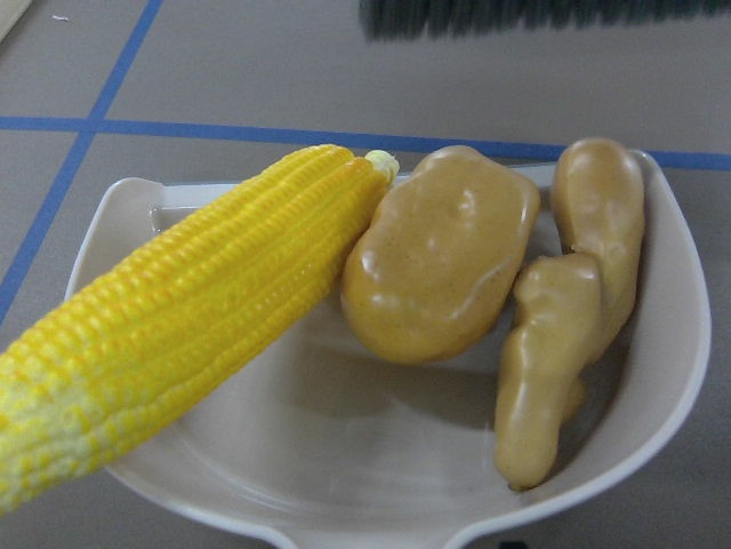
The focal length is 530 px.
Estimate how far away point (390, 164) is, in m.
0.214
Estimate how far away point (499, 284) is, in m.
0.178
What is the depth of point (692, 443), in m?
0.194
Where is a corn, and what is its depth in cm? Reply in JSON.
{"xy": [118, 360], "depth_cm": 14.0}
